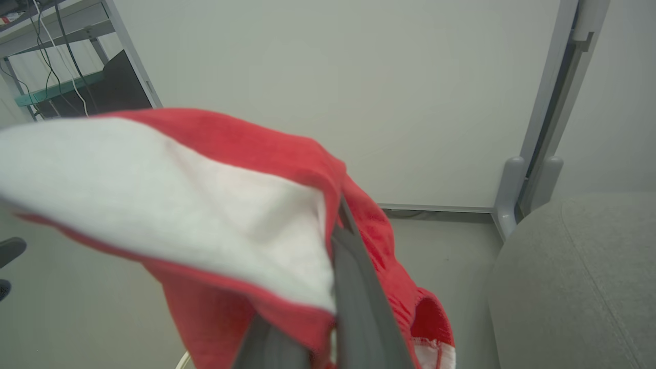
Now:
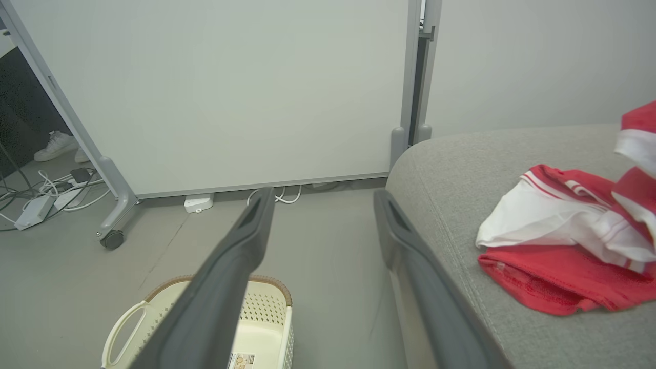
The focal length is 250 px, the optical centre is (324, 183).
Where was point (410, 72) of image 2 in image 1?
[546, 90]
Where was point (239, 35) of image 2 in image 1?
[335, 44]
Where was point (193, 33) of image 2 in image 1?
[287, 41]
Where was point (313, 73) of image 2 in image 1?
[415, 87]
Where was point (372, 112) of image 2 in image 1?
[484, 136]
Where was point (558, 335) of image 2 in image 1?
out of view
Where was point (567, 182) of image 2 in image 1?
out of view
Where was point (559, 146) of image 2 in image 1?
out of view
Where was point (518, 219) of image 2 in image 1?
out of view
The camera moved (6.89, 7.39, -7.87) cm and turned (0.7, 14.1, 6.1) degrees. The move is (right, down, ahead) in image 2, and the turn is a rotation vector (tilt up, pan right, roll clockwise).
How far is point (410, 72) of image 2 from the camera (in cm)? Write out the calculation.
In image 1: (546, 90)
Lens distortion: too large to triangulate
Depth ≈ 65.8 cm
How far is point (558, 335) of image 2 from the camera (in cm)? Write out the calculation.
In image 1: out of view, so can't triangulate
Depth ≈ 17.8 cm
